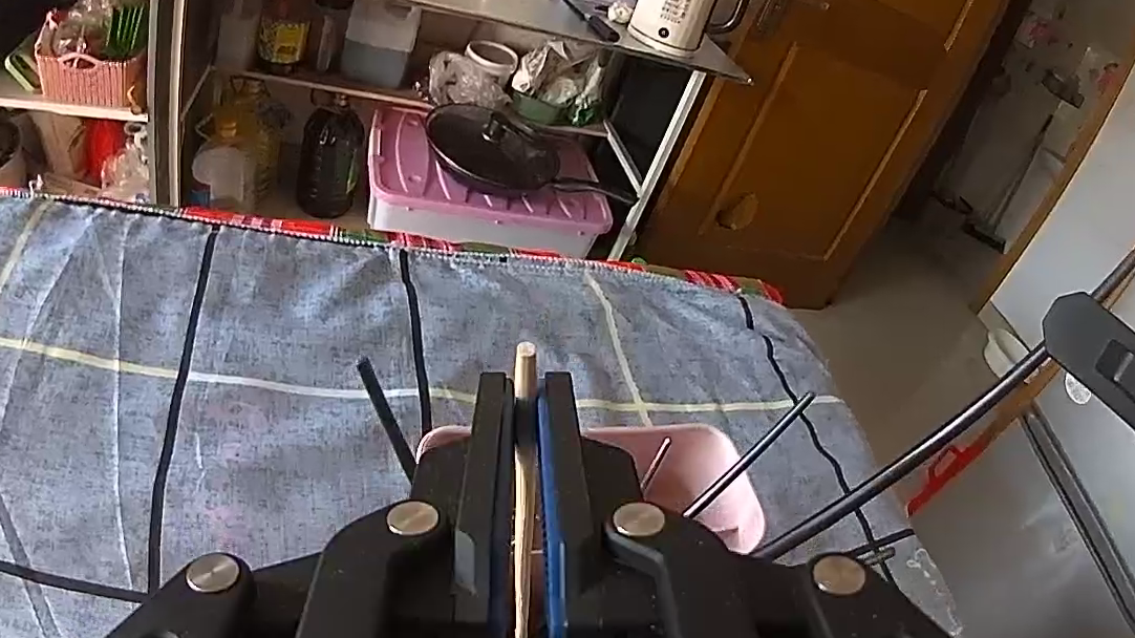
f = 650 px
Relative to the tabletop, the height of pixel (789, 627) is 11 in.
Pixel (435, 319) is 0 in above the tabletop.
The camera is 14 in above the tabletop.
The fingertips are 10 in off the tabletop.
